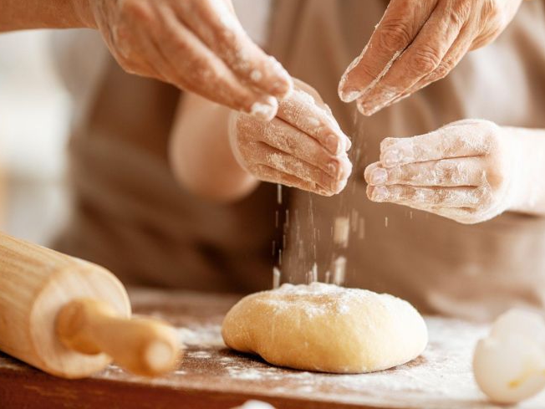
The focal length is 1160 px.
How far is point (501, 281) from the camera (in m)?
0.940
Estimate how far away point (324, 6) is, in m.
0.945
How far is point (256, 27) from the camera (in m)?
0.999
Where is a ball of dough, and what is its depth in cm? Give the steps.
Position in the image: (326, 328)
Endpoints: (224, 323), (426, 334)
Apparent size = √((426 - 224)² + (334 - 323)²) = 202 px
Physical size ≈ 12.6 cm
Distance = focal length × physical size / apparent size = 1160 × 12.6 / 202 = 72.4 cm
